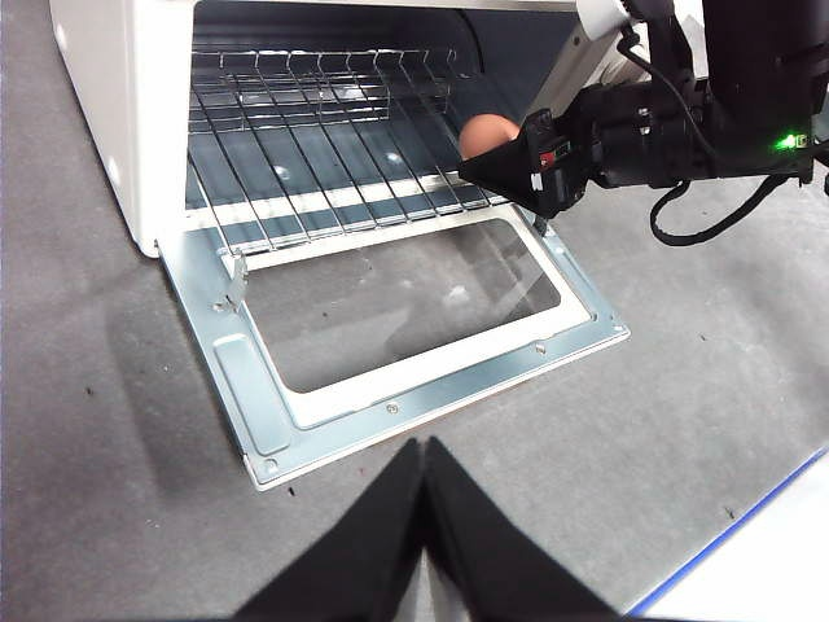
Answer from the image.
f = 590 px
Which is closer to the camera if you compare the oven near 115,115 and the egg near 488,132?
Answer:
oven
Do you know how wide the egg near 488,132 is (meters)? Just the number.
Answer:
0.042
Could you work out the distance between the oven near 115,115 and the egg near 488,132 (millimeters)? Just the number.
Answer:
245
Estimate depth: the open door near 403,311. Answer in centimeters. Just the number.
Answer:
43.5
